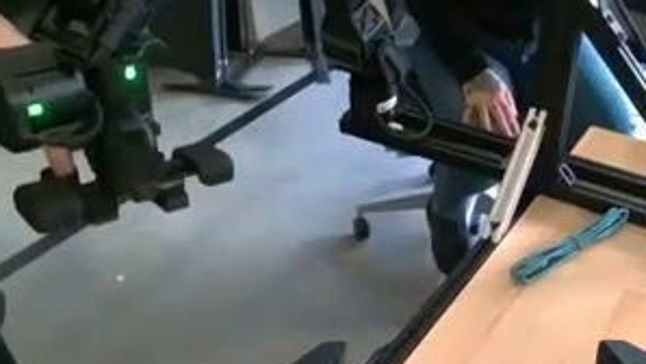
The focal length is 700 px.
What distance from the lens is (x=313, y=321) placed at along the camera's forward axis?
1.796 m

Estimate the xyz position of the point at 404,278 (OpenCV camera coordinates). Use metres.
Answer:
(0.226, 0.266, 1.902)

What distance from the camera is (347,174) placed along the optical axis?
235.6 cm

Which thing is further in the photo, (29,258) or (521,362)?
(29,258)

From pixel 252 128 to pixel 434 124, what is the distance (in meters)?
1.776

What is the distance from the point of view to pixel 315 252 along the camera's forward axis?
2030 millimetres

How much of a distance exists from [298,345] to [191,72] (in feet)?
5.168

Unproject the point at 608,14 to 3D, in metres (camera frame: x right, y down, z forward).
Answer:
(0.277, -0.163, 0.667)

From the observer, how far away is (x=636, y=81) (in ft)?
2.212

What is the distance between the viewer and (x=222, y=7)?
284.6cm

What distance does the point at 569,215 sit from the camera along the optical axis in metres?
0.767

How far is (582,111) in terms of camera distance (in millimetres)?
944

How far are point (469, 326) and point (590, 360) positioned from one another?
0.377ft

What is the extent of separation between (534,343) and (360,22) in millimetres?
445

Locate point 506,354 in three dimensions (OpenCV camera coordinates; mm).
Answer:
(166, 155, 608)

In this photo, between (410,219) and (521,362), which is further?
(410,219)

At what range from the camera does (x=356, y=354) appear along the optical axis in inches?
66.52

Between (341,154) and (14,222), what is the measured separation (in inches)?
40.67

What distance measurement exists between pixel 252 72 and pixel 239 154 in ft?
2.140

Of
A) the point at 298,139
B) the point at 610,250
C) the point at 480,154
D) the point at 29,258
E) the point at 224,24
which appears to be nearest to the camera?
the point at 610,250

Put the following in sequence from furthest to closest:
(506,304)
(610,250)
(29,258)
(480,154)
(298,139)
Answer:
(298,139) → (29,258) → (480,154) → (610,250) → (506,304)

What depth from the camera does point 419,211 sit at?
7.068 feet

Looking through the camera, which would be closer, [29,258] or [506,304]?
[506,304]
